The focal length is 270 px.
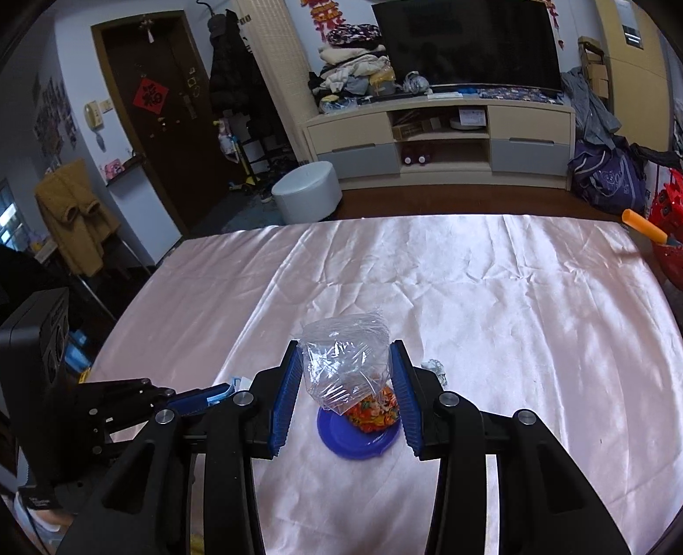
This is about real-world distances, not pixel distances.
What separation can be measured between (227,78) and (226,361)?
201.3cm

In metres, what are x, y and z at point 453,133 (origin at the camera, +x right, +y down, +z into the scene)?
(0.583, -0.754, 1.174)

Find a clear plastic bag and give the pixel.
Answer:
[344, 358]

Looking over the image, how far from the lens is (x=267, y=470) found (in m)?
0.20

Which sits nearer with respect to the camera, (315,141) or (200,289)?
(200,289)

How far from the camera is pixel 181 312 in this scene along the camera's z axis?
0.43 meters

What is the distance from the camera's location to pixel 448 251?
14.15 inches

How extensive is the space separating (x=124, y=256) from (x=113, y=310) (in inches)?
17.00

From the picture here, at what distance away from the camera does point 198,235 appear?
71.27 inches

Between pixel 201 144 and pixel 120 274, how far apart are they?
4.381 ft

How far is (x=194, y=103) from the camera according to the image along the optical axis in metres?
1.78

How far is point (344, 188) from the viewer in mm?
1563

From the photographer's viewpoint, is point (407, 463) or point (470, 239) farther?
point (470, 239)

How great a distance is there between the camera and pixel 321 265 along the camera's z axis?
0.41 meters

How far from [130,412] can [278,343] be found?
0.688ft

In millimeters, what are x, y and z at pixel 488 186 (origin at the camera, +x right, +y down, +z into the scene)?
(785, -491, 1231)

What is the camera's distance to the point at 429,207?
1227mm

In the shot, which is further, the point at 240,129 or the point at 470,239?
the point at 240,129
